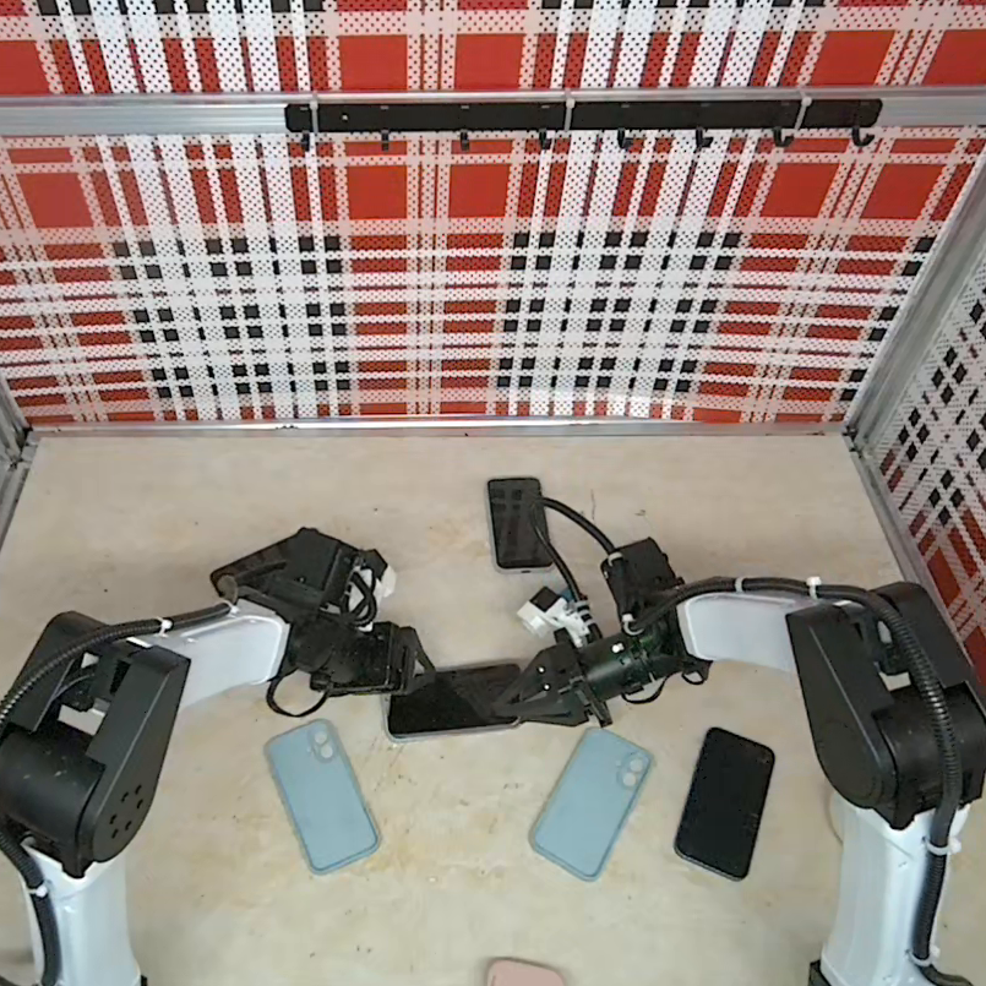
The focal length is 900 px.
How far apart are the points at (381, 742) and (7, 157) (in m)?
0.742
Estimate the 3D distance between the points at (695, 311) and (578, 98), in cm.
35.6
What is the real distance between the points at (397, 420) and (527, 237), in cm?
33.1
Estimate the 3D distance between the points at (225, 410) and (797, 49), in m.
0.810
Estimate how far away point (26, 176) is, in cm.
97.8
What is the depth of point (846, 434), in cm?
125.2
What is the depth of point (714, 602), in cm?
72.0
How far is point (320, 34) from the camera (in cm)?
87.0
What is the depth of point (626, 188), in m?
1.011
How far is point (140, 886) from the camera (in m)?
0.853
